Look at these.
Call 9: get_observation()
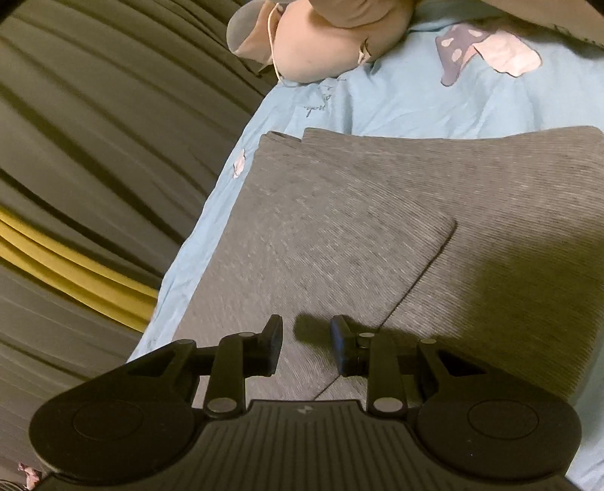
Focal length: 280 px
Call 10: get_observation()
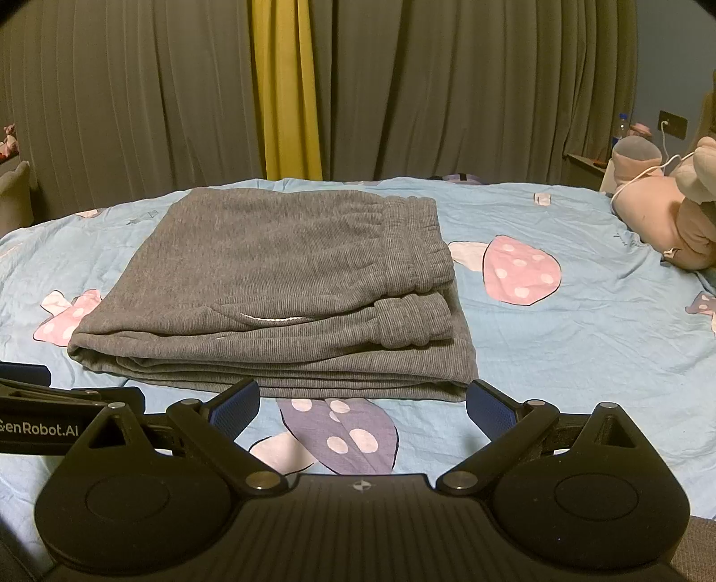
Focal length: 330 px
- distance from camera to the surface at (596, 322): 0.267m
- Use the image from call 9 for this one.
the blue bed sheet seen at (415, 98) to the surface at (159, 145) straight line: 0.960m
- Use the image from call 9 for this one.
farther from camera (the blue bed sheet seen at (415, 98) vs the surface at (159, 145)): The surface at (159, 145)
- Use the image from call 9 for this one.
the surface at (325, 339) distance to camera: 0.143m
